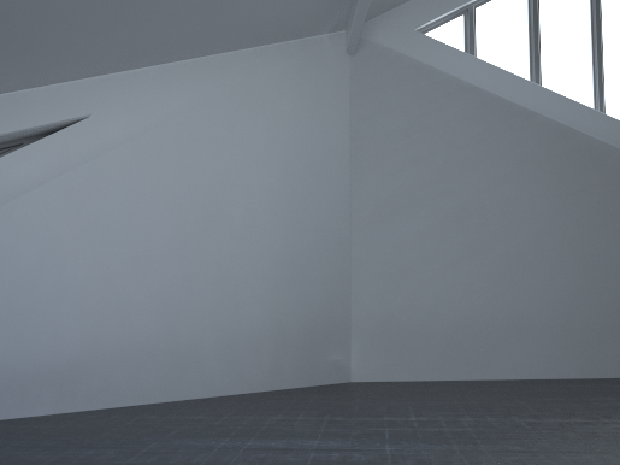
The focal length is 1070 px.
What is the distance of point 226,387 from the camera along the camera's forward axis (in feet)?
50.4

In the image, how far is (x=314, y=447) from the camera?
9.86 metres

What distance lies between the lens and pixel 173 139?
1459cm

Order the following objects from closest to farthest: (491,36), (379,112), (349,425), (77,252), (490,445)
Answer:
(490,445)
(349,425)
(77,252)
(379,112)
(491,36)

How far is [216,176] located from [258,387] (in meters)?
3.20

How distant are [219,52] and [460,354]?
676 centimetres

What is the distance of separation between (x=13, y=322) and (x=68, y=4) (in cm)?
371

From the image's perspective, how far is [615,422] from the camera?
472 inches

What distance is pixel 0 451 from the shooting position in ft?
31.4

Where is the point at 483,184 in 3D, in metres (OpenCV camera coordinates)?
(3.05, -0.84, 18.78)

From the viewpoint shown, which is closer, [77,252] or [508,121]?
[77,252]

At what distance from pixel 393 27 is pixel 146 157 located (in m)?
6.32

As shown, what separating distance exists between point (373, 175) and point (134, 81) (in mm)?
5484

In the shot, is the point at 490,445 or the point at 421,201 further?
the point at 421,201

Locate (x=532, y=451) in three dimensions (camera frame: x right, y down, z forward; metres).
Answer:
(1.97, 1.93, 9.64)

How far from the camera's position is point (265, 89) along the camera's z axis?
16.4m

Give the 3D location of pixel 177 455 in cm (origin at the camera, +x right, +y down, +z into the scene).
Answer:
(-113, 190, 930)

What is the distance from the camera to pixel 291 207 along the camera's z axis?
16821mm

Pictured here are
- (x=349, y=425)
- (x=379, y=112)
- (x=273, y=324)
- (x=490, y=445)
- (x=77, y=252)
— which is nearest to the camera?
(x=490, y=445)

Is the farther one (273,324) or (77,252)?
(273,324)

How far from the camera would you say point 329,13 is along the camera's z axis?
1741cm

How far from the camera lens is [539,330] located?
18.8 m

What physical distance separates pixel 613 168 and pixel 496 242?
268 centimetres
